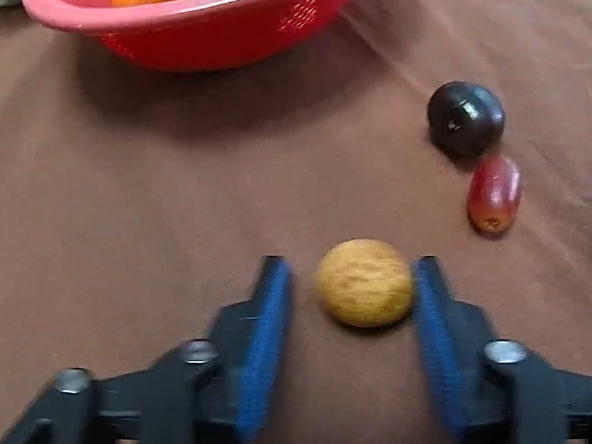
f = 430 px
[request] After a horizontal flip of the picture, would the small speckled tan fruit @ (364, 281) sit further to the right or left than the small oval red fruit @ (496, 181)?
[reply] Right.
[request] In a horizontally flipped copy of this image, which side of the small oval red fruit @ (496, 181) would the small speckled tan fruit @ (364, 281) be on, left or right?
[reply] Right.
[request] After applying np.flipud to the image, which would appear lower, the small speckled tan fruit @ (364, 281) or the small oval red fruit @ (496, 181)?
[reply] The small oval red fruit.
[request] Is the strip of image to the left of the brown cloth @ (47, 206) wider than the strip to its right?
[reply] No.
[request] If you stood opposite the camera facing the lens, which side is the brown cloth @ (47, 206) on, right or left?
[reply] Right.
